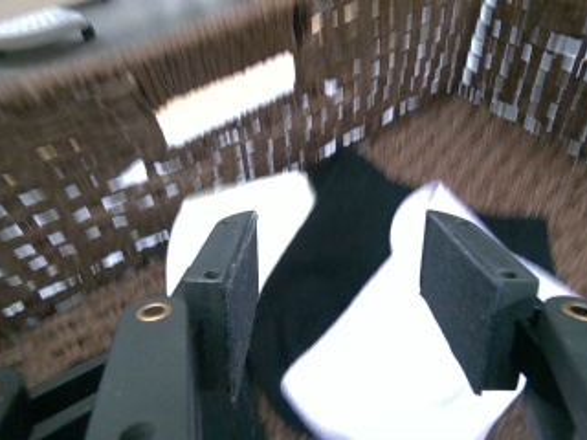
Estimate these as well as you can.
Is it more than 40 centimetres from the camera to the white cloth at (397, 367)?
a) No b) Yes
a
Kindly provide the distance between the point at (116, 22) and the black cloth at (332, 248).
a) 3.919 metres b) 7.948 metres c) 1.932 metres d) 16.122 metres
c
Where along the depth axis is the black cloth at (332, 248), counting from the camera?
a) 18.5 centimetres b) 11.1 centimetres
a
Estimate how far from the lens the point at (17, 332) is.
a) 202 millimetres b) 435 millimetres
a
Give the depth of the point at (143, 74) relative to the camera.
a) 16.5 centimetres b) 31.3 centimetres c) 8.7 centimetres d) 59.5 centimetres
a
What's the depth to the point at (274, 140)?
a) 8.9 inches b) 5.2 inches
a
